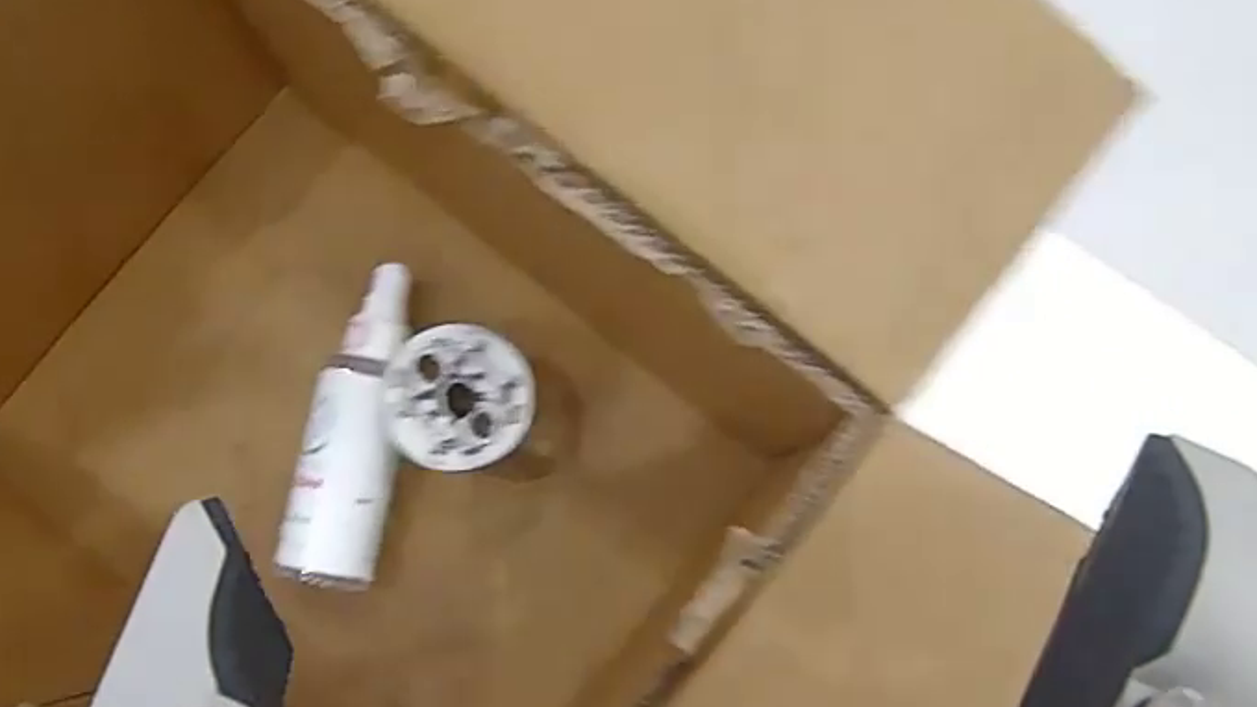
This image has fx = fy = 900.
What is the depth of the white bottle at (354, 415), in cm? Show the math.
Real size: about 13.9 cm
Edge pixels: (320, 584), (386, 265)
Apparent size = sqrt((386 - 320)^2 + (584 - 265)^2) = 326 px
Distance from the camera = focal length * real size / apparent size = 900 * 13.9 / 326 = 38.4 cm
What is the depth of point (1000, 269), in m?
0.27
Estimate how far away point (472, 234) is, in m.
0.42
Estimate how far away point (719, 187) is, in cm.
26.6
